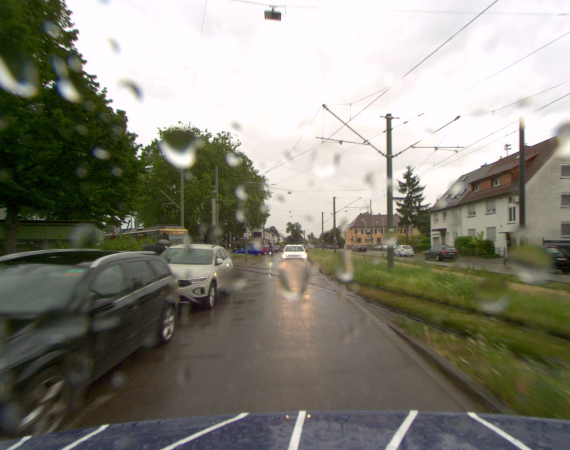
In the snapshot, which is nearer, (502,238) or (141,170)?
(141,170)

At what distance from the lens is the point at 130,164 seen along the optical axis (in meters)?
12.2

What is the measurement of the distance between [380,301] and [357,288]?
2457mm

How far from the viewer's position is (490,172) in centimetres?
3828

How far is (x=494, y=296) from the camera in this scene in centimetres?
832

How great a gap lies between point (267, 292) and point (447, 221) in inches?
1600

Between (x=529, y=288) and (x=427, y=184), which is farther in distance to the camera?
(x=427, y=184)

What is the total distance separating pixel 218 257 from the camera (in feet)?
31.2

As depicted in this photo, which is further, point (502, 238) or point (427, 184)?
point (427, 184)

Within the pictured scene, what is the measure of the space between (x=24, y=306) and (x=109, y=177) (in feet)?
24.3

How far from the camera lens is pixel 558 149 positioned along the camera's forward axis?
29294mm

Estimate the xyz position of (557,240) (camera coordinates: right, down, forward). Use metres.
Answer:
(21.29, 1.23, 24.47)

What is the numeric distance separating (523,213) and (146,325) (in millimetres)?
28592

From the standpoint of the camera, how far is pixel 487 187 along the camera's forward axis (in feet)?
118

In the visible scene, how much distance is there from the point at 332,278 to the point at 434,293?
5740 mm

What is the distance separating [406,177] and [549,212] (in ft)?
96.3

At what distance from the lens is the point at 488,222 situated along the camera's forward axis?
114 ft

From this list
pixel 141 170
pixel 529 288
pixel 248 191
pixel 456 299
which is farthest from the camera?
pixel 248 191

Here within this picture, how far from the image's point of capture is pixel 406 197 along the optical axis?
5724cm

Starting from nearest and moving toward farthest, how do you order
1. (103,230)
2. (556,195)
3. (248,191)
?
(103,230) < (556,195) < (248,191)

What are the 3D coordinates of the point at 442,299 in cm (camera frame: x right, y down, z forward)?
(417, 196, 834)

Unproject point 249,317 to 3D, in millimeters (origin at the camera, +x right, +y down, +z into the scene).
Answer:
(-802, 2169, 7652)

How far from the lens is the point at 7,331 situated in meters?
2.98
